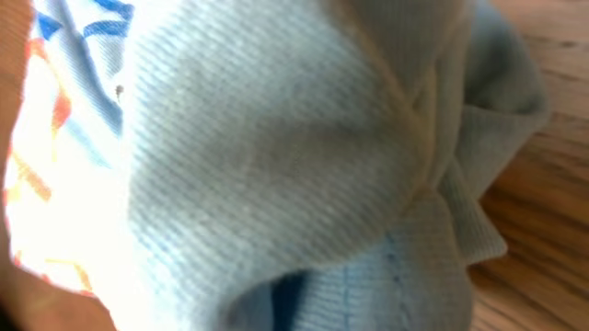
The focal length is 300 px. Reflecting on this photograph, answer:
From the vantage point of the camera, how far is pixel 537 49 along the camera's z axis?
0.238 feet

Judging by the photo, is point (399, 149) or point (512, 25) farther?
point (512, 25)

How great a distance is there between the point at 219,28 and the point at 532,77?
2.85 inches

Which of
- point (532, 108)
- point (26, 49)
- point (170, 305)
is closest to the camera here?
point (170, 305)

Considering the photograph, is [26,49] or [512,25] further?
[26,49]

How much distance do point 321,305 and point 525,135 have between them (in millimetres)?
63

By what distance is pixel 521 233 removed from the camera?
0.268ft

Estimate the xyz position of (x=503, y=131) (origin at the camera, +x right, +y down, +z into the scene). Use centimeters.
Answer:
(5.0, -0.8, 7.0)

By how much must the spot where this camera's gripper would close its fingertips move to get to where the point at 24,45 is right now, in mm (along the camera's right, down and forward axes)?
(-178, -114, 102)

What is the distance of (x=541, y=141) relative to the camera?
2.97 inches

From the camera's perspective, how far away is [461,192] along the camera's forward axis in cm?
6.5

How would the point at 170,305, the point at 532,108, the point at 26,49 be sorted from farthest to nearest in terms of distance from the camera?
the point at 26,49 > the point at 532,108 > the point at 170,305

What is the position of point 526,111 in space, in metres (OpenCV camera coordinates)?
(0.056, -0.013, 0.071)

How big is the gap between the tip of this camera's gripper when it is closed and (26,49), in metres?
0.233

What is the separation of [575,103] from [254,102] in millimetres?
77

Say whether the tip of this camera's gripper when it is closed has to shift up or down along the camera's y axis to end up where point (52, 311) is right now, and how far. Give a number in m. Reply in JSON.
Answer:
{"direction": "down", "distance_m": 0.102}

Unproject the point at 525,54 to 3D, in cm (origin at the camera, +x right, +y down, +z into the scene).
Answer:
(5.6, -2.6, 7.1)

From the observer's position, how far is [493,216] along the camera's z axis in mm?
84

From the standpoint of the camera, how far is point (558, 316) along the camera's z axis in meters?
0.082

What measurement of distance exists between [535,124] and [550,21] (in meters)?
0.024

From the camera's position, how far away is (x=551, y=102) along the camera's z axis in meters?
0.073

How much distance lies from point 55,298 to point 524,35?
365mm

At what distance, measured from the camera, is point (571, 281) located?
0.079 metres

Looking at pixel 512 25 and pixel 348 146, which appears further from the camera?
pixel 512 25

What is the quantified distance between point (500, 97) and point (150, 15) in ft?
0.262

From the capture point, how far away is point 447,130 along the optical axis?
0.063 metres

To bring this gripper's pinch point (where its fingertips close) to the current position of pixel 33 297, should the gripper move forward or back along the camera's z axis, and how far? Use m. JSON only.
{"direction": "forward", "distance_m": 0.198}
